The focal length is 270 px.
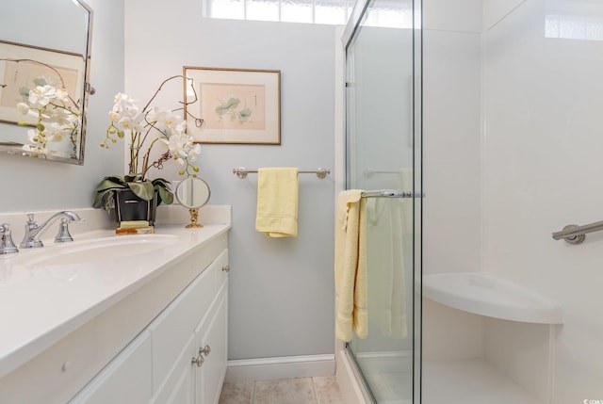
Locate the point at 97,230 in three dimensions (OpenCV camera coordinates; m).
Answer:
(-0.87, 0.12, 1.14)

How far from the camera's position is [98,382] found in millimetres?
369

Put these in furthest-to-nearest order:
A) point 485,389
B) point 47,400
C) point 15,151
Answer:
point 485,389 > point 15,151 > point 47,400

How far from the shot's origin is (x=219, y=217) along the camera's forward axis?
141cm

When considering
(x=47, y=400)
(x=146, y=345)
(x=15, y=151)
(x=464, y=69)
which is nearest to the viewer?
(x=47, y=400)

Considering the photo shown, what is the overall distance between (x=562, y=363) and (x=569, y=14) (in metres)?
1.42

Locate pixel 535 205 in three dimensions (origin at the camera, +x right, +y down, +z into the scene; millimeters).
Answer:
(1075, 17, 1220)

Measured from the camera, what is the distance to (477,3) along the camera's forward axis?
4.82ft

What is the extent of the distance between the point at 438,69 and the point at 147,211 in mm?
1643

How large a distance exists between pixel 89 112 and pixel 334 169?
1.15 metres

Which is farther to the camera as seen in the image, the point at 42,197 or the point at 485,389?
the point at 485,389

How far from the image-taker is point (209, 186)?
142 centimetres

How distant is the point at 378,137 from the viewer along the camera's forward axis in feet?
3.30

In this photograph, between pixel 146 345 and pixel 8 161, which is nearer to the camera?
pixel 146 345

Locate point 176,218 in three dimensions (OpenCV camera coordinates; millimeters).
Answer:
(-663, 90, 1411)

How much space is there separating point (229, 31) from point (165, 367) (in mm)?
1530

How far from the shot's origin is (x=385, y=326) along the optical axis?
0.90 m

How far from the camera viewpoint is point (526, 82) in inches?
49.4

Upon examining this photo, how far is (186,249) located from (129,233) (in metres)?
0.54

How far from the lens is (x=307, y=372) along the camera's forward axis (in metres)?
1.46

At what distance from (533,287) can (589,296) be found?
0.22m

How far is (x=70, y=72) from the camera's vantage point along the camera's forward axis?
3.22 ft
